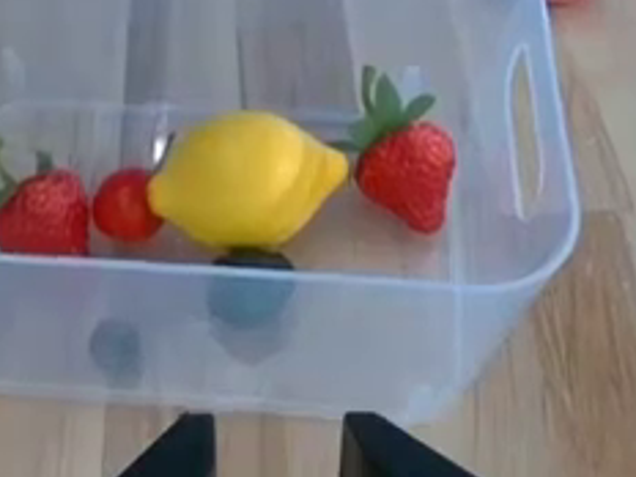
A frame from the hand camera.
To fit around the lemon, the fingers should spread five centimetres.
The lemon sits twenty-seven centimetres from the camera.
